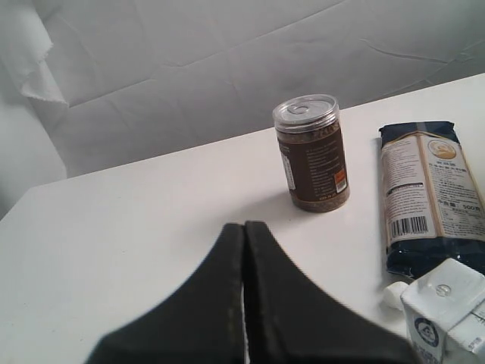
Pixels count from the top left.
Input: Which direction and how far sideways to align the fingertips with the can?
Output: right by 2.8 inches
Input: Is the milk carton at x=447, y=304 leftward or rightward of the gripper?
Output: right
Input: how far in front of the tool tip is the milk carton, along the approach
Output: 2.7 inches
Input: Determine, in the wrist camera frame, whether the TCP must shift up or down to point straight at the milk carton.
Output: down
